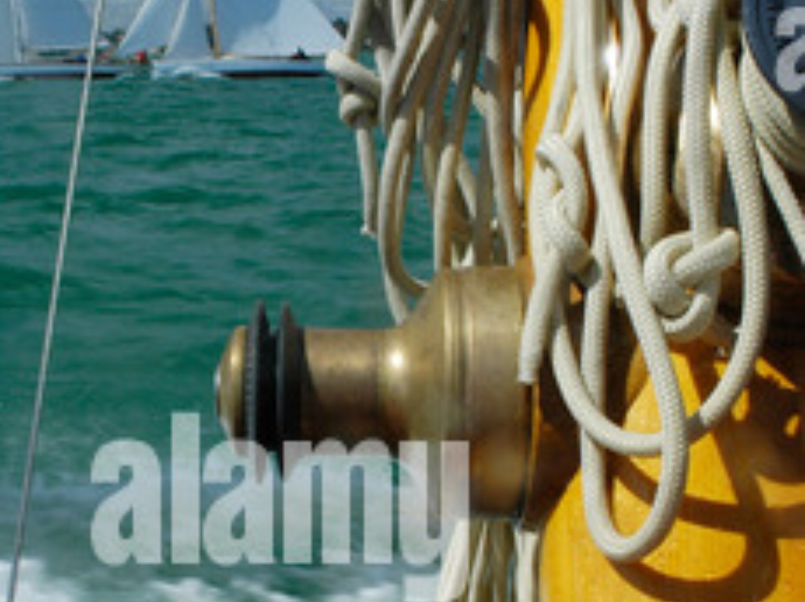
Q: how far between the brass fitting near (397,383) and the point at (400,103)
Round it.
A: That's roughly 27 centimeters.
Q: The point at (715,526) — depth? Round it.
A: It's 160 centimeters away.
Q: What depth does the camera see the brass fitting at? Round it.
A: 170 centimeters from the camera.
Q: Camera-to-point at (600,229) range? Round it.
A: The camera is 161 centimeters from the point at (600,229).
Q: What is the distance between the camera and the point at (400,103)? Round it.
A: Estimated at 182 centimeters.
